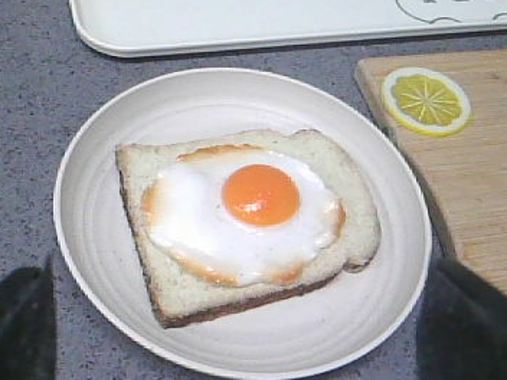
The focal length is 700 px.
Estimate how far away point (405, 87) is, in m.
0.468
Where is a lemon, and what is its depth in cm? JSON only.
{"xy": [424, 100], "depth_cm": 46.5}
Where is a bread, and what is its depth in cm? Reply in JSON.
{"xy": [183, 298], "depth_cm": 34.0}
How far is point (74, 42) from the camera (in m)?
0.470
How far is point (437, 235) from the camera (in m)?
0.407
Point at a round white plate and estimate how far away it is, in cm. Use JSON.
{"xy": [308, 334], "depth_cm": 35.2}
